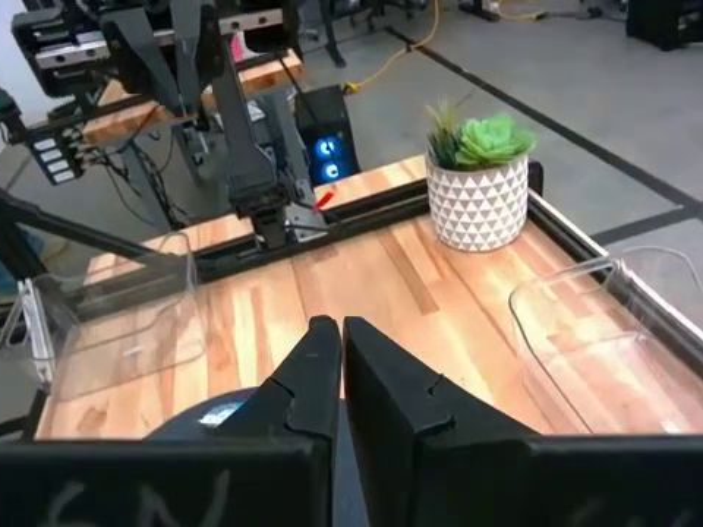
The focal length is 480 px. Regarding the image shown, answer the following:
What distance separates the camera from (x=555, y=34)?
145.68 inches

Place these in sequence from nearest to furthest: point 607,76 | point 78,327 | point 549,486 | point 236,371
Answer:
1. point 549,486
2. point 236,371
3. point 78,327
4. point 607,76

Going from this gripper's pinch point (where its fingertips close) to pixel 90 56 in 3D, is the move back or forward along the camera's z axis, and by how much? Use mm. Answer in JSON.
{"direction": "forward", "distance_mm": 190}

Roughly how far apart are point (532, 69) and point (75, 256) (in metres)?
3.30

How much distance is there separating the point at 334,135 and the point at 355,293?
5.217ft

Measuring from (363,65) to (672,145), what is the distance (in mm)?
2537

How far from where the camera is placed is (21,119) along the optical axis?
1.58m

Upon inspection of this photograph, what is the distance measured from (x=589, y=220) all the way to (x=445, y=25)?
3225mm

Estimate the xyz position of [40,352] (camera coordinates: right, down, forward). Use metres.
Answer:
(-0.445, 0.127, 0.638)

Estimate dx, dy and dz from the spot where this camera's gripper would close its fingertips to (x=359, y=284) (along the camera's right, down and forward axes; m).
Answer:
(0.010, 0.012, 0.569)

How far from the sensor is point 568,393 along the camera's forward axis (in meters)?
0.50

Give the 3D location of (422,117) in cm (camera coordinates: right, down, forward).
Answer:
(43.7, -91.3, 304.0)

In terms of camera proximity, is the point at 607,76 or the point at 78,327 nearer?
the point at 78,327

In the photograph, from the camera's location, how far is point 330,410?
6.5cm

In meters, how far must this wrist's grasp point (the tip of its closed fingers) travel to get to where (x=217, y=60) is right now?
0.28

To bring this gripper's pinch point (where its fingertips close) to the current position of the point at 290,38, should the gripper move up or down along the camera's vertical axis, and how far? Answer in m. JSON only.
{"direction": "up", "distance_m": 0.187}

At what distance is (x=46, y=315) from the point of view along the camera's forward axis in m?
0.66

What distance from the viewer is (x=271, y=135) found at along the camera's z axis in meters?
1.84

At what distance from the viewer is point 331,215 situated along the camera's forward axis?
79.0cm

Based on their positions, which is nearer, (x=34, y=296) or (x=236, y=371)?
(x=236, y=371)

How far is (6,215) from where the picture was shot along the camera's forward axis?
0.60 meters

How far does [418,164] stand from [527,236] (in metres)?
0.28

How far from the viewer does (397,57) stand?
4.05m

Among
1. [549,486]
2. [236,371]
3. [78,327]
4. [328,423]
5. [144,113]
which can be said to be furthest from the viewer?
[144,113]

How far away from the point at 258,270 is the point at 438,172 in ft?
1.03

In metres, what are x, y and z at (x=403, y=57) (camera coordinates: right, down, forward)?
(0.423, -1.709, 4.004)
